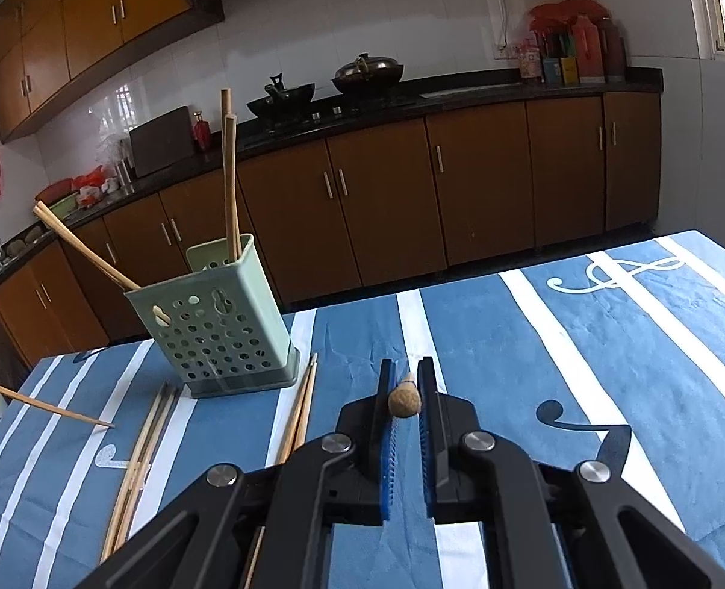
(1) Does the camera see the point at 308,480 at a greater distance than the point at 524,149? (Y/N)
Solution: N
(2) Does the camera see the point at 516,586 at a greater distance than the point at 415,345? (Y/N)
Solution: N
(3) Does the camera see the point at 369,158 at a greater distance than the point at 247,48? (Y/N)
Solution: N
